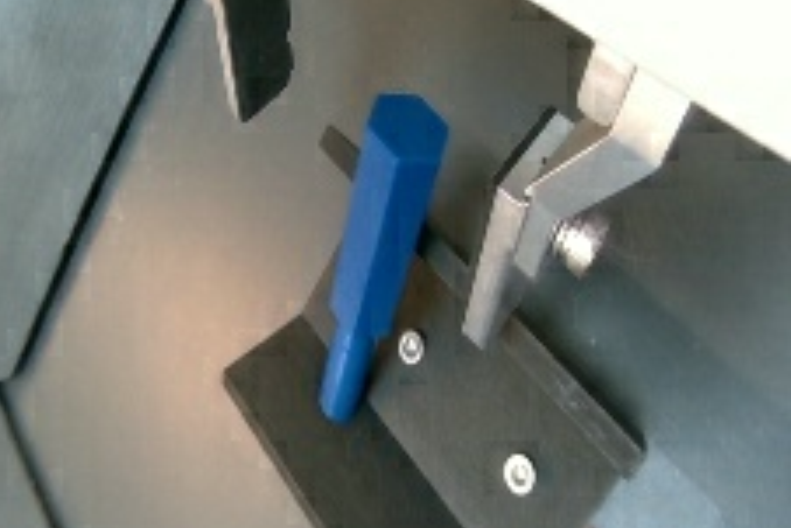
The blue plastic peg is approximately 2.0 centimetres in width.
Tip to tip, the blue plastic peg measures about 9.9 centimetres.
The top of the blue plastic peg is 8.6 centimetres above the table.
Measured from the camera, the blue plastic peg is 13.3 centimetres away.
